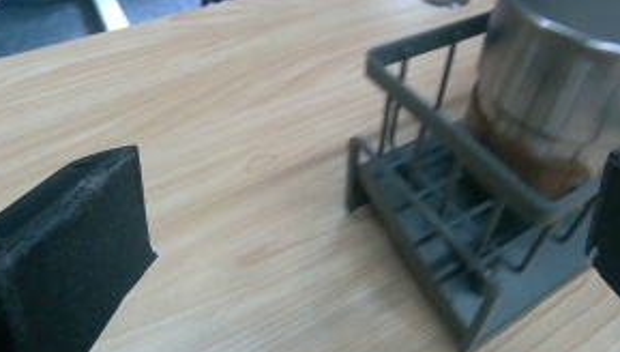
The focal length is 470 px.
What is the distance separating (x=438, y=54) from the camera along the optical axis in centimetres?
35.8

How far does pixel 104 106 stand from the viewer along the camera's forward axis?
0.314 m

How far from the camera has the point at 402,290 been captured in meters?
0.225

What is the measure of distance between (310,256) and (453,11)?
0.279m

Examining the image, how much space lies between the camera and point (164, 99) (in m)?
0.319

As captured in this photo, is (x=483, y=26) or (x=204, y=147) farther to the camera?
(x=204, y=147)

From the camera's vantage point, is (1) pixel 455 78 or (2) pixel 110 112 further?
(1) pixel 455 78

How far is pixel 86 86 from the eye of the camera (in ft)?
1.078

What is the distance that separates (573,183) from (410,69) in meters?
0.187

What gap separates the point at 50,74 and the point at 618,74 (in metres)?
0.350

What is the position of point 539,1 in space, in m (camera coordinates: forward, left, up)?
(0.192, -0.098, 0.075)

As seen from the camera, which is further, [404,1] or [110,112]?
[404,1]

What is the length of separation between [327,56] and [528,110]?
8.41 inches

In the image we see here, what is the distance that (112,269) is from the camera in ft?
0.262

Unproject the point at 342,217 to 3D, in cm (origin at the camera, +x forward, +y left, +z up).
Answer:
(25.3, -1.8, -2.2)

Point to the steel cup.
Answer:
[591,74]

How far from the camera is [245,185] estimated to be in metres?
0.268

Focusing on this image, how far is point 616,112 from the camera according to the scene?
0.148m
